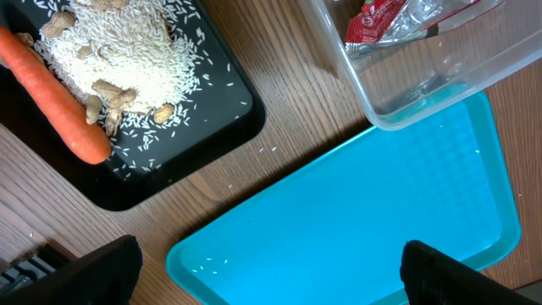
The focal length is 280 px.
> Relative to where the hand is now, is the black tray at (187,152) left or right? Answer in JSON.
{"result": "left"}
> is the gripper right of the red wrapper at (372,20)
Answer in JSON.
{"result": false}
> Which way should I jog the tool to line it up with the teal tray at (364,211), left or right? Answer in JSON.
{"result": "right"}
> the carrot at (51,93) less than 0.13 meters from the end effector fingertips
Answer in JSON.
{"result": false}
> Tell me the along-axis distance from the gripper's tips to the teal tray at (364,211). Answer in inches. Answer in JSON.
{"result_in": 8.2}
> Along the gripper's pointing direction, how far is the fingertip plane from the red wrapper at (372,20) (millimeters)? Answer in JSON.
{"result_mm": 159}
